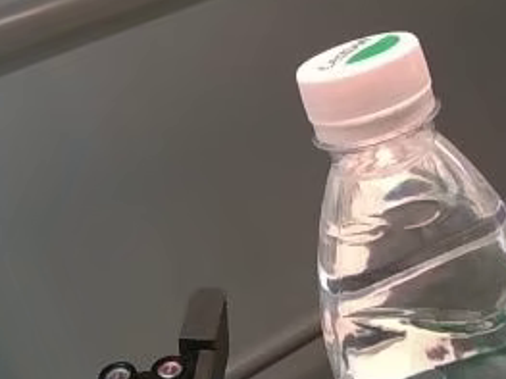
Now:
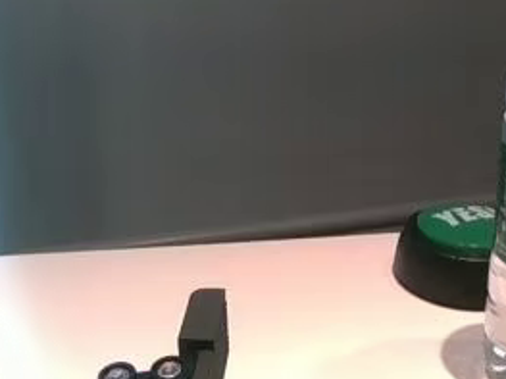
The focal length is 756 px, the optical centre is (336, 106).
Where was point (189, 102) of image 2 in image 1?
[83, 254]
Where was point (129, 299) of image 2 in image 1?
out of view
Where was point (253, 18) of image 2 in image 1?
[118, 137]
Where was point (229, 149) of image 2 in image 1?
[148, 283]
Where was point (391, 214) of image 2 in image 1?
hidden
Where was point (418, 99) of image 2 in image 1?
hidden
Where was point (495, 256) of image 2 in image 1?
out of view
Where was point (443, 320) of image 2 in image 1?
out of view
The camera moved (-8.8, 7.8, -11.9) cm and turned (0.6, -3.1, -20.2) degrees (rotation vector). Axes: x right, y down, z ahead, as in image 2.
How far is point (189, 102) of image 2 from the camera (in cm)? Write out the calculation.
Match in image 1: (83, 254)
Lens distortion: small
Corrected for the turn = (83, 254) rotated by (-0.6, 3.1, 20.2) degrees = (91, 171)
Shift in x = 91 − 189 = -98 px
Pixels from centre = 91 − 336 = -245 px
Depth = (focal length × move right − pixels from centre × move ahead) ÷ shift = (756 × (-8.8) − (-245) × (-11.9)) ÷ (-98) = (-6652.8 − 2915.5) ÷ (-98) = -9568.3 ÷ (-98) = 97.6 cm
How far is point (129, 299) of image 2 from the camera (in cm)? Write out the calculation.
Match in image 1: out of view, so can't triangulate
Depth ≈ 41.8 cm
